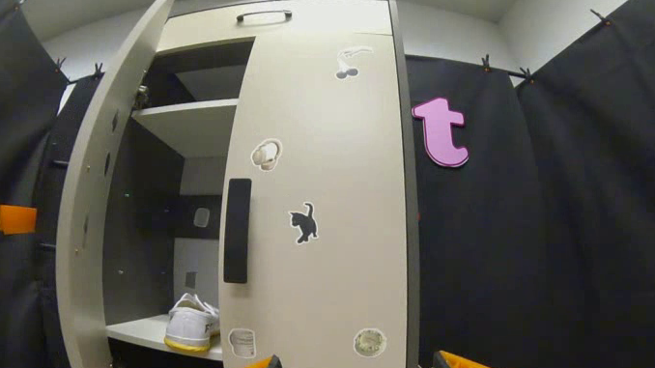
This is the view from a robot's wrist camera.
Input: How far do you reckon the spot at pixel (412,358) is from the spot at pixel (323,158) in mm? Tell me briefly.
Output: 334 millimeters
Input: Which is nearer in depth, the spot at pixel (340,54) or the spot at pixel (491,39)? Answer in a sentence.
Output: That would be the spot at pixel (340,54).
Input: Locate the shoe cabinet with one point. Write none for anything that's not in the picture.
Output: (314,20)
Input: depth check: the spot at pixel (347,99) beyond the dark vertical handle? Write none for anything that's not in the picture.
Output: yes
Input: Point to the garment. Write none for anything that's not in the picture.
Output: none
